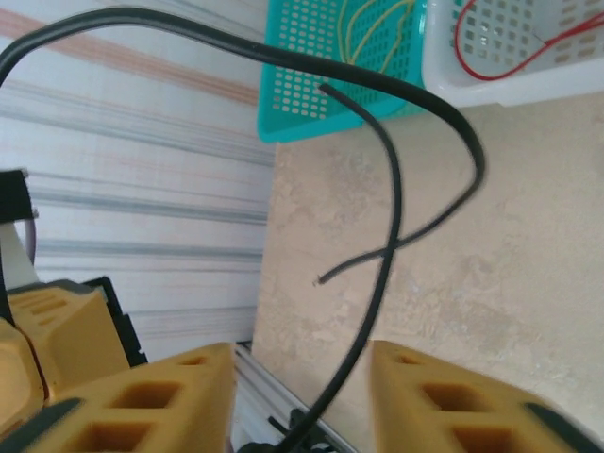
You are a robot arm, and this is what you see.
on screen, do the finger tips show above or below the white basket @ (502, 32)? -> Below
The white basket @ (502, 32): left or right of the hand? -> Right
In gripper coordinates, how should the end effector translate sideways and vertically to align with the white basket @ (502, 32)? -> Right: 15.6cm and up: 7.7cm
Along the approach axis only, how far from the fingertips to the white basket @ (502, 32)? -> Approximately 26.1cm
